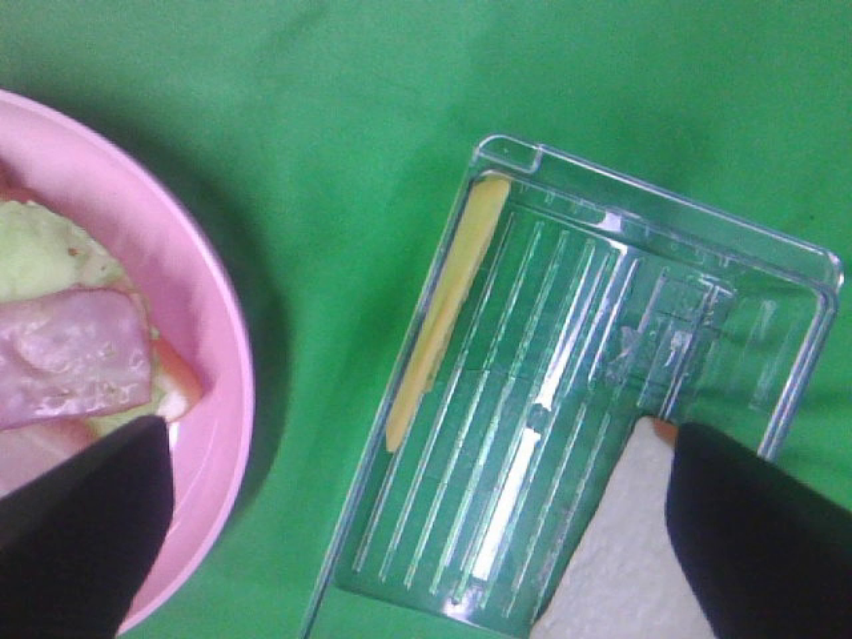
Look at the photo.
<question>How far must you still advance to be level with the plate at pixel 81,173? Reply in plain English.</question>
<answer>In the pointing direction, the distance still to close between the jaws and the plate at pixel 81,173 is 13.2 centimetres.</answer>
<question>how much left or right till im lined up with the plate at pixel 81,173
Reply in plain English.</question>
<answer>The TCP must translate sideways to align with the plate at pixel 81,173, by 11.6 centimetres to the left.</answer>
